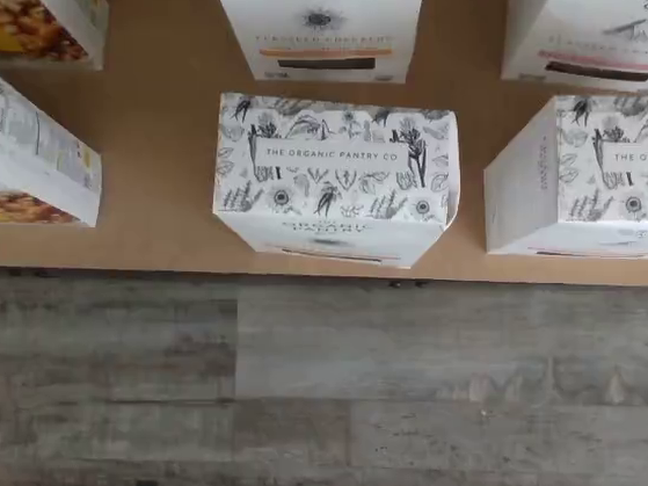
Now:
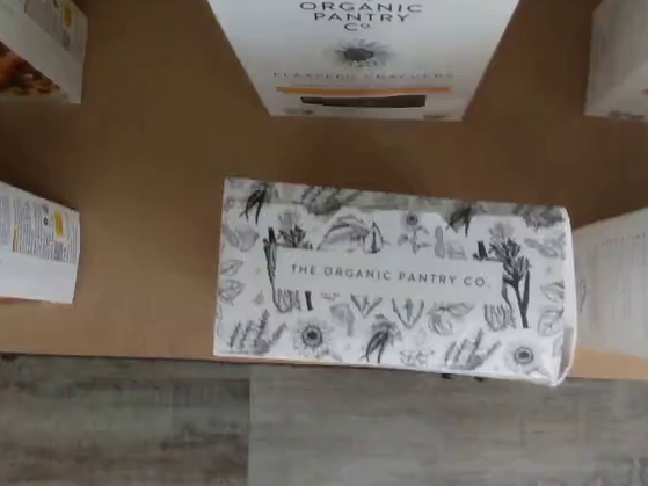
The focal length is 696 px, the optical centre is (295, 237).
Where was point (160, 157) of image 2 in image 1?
[166, 112]
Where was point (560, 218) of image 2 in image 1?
[446, 114]
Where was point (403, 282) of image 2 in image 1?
[343, 158]
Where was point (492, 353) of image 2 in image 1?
[401, 205]
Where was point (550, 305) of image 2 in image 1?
[439, 171]
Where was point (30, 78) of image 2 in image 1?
[67, 44]
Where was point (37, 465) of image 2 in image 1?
[61, 371]
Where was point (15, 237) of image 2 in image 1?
[58, 159]
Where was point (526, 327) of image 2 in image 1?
[424, 186]
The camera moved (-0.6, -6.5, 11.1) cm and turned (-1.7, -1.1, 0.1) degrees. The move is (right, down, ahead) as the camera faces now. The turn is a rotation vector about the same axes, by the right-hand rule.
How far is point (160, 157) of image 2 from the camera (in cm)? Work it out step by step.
In image 1: (166, 112)
Lens distortion: small
With the camera's turn undone = (166, 112) rotated by (1.7, 1.1, -0.1) degrees = (179, 91)
Parallax in y = 91 - 157 = -66 px
Pixels from centre = 91 - 237 = -146 px
Depth = (focal length * move down - pixels from centre * move ahead) / parallax = (696 * (-6.5) - (-146) * 11.1) / (-66) = (-4524 - (-1620.6)) / (-66) = -2903.4 / (-66) = 44.0 cm
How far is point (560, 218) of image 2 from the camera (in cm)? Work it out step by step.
In image 1: (446, 114)
Lens distortion: small
With the camera's turn undone = (446, 114) rotated by (1.7, 1.1, -0.1) degrees = (461, 92)
Parallax in y = 92 - 218 = -126 px
Pixels from centre = 92 - 237 = -145 px
Depth = (focal length * move down - pixels from centre * move ahead) / parallax = (696 * (-6.5) - (-145) * 11.1) / (-126) = (-4524 - (-1609.5)) / (-126) = -2914.5 / (-126) = 23.1 cm
